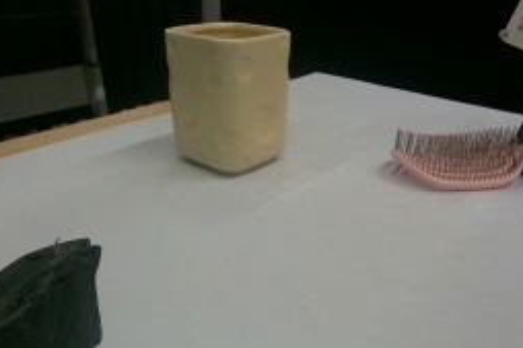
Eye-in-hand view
Q: Suppose the gripper picks items starting from the bottom of the frame and working up. Which of the cup near x=225, y=54 or the pink hairbrush near x=462, y=161 does it pick first?
A: the pink hairbrush
Q: Does the pink hairbrush near x=462, y=161 appear somewhere other than left of the photo's centre?
A: yes
Q: A robot computes the horizontal offset from the cup near x=225, y=54 to the pink hairbrush near x=462, y=161 in image pixels, with x increasing rightward. Is that offset positive or negative?
A: positive
Q: If y increases upward from the bottom of the image, is the y of the cup near x=225, y=54 minus the y of the pink hairbrush near x=462, y=161 negative or positive?
A: positive
